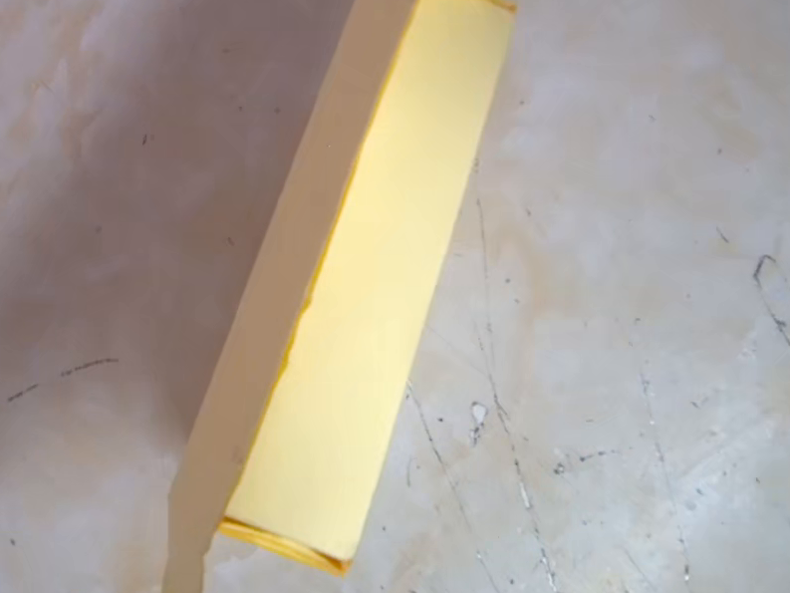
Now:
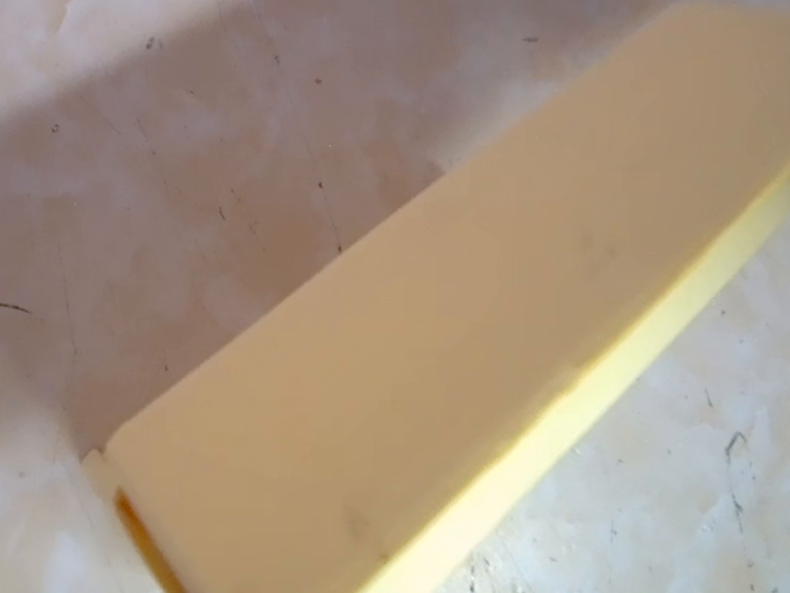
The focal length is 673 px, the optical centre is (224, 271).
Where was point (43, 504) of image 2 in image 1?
[164, 486]
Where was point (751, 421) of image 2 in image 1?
[777, 240]
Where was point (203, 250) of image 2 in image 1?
[225, 273]
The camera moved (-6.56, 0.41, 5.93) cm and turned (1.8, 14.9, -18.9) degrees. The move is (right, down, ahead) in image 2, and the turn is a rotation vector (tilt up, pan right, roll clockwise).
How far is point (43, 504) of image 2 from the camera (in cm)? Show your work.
Match in image 1: (164, 486)
Lens distortion: small, but non-square pixels can throw off triangulation
Estimated depth ≈ 18.8 cm
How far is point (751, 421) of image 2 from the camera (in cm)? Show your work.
Match in image 1: (777, 240)
Lens distortion: small, but non-square pixels can throw off triangulation
Estimated depth ≈ 26.1 cm
